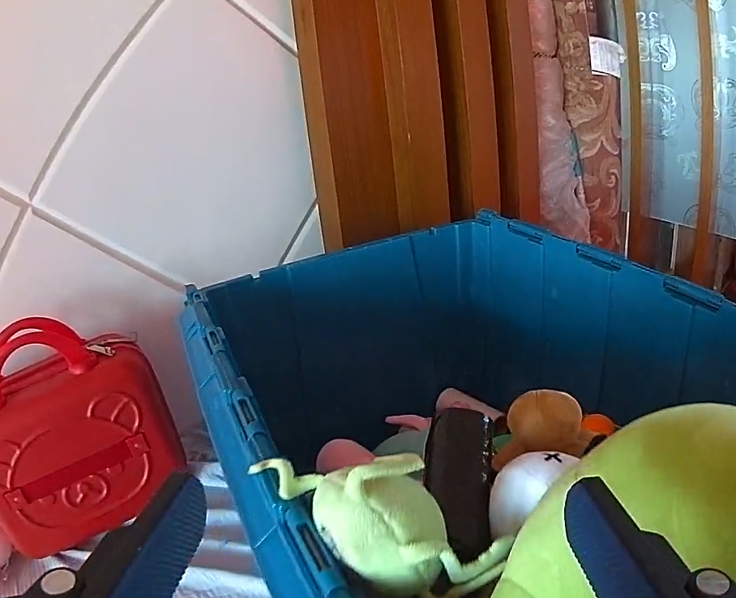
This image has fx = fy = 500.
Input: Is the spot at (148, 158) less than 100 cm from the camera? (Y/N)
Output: Y
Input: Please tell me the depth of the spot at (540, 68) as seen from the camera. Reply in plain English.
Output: Around 93.0 cm.
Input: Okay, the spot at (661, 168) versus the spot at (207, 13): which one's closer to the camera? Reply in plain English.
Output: The spot at (207, 13), it seems.
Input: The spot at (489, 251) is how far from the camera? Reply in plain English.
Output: Its depth is about 62.9 cm.
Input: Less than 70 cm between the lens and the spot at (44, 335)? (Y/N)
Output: Y
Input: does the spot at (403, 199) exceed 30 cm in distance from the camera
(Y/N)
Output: Y
